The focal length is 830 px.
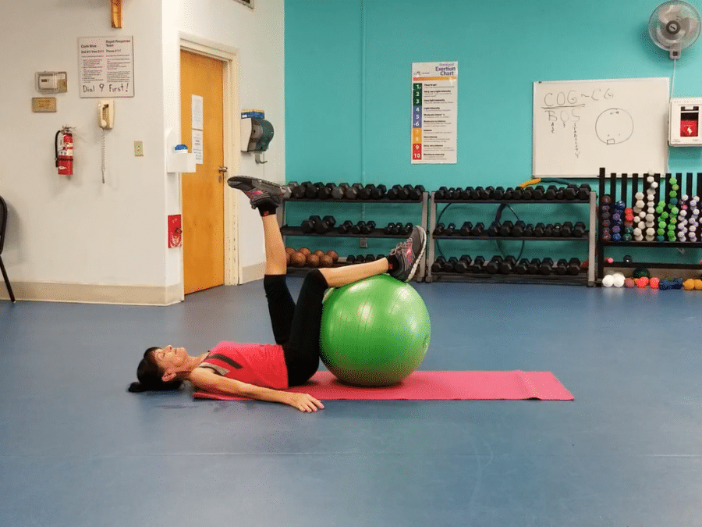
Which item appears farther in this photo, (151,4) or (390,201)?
(390,201)

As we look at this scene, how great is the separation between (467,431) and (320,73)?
611 centimetres

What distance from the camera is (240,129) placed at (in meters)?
7.61

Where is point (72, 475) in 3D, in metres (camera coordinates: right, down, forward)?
(-0.91, 0.69, 2.72)

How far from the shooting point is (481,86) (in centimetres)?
828

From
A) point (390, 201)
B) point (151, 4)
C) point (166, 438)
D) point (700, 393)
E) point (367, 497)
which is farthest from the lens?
point (390, 201)

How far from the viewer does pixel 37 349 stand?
4735mm

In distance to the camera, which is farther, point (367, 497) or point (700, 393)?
point (700, 393)

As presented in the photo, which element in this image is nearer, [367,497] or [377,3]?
[367,497]

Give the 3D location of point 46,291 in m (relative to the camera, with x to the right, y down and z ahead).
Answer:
(-2.43, 0.22, 6.63)

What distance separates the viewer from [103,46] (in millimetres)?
6360

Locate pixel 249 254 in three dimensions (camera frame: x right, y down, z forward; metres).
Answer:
(-0.97, -0.09, 7.91)

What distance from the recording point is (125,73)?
249 inches

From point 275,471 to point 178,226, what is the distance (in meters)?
4.07

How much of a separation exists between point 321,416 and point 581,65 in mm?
5818

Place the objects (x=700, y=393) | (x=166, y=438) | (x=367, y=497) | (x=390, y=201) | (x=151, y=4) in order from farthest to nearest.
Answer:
(x=390, y=201) > (x=151, y=4) > (x=700, y=393) > (x=166, y=438) > (x=367, y=497)

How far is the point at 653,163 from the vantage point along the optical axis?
25.9 ft

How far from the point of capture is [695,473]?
270 centimetres

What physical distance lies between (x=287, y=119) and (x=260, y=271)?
1.69 meters

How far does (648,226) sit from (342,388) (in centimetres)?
475

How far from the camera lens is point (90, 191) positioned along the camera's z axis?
6482 millimetres

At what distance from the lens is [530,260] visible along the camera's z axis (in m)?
8.20

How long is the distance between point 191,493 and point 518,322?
137 inches
